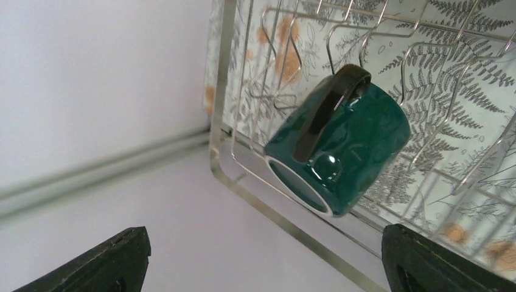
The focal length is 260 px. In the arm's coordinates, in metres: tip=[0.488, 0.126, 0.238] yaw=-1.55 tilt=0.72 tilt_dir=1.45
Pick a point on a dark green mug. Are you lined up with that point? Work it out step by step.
Dark green mug: pixel (337, 149)
Where the gripper would land if lowered vertically: (383, 145)
Gap right in the picture ~ -0.021 m
Gap up in the picture ~ 0.000 m
Picture right, in the arm's axes = (cos(yaw), sin(yaw)) = (cos(-1.55), sin(-1.55)) = (0.021, -1.000)
Picture up, in the arm's axes = (-sin(yaw), cos(yaw)) = (1.000, 0.021)
Move = gap right * picture right + gap up * picture up = -0.021 * (0.021, -1.000) + 0.000 * (1.000, 0.021) = (0.000, 0.021) m
Goal = tip + move = (0.488, 0.126) + (0.000, 0.021) = (0.488, 0.147) m
Length of the move = sqrt(0.000**2 + 0.021**2) = 0.021 m
Lined up (within 0.02 m)? 0.021 >= 0.02, so no
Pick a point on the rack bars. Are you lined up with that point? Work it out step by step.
Rack bars: pixel (292, 225)
Where the gripper would land if lowered vertically: (383, 145)
Gap right in the picture ~ -0.108 m
Gap up in the picture ~ -0.148 m
Picture right, in the arm's axes = (cos(yaw), sin(yaw)) = (cos(-1.55), sin(-1.55)) = (0.021, -1.000)
Picture up, in the arm's axes = (-sin(yaw), cos(yaw)) = (1.000, 0.021)
Move = gap right * picture right + gap up * picture up = -0.108 * (0.021, -1.000) + (-0.148) * (1.000, 0.021) = (-0.150, 0.105) m
Goal = tip + move = (0.488, 0.126) + (-0.150, 0.105) = (0.338, 0.231) m
Length of the move = sqrt((-0.150)**2 + 0.105**2) = 0.183 m
Lined up (within 0.02 m)? 0.183 >= 0.02, so no
